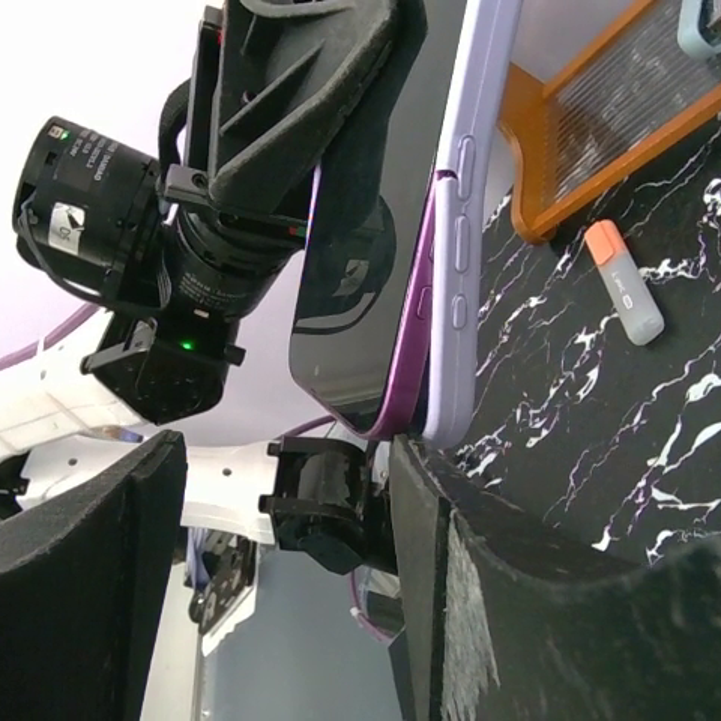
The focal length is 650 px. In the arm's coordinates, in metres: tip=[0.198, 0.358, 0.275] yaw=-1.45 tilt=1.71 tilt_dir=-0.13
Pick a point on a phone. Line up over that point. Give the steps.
Phone: pixel (362, 331)
Going straight down, the gripper lands: right of the image
Error right in the image ≈ 0.029 m (as if seen from straight overhead; perspective puts the point's pixel left of the landing spot)
Error up in the image ≈ 0.012 m
Image right, in the arm's axes = (cos(yaw), sin(yaw)) = (cos(-1.45), sin(-1.45)) = (0.121, -0.993)
Image up, in the arm's axes = (-sin(yaw), cos(yaw)) = (0.993, 0.121)
Move = error right × image right + error up × image up = 0.029 × (0.121, -0.993) + 0.012 × (0.993, 0.121) = (0.015, -0.027) m
New position = tip + move = (0.198, 0.358) + (0.015, -0.027) = (0.213, 0.331) m
Length of the move = √(0.015² + (-0.027)²) = 0.031 m
Lined up before the move (within 0.02 m)? 0.031 ≥ 0.02, so no
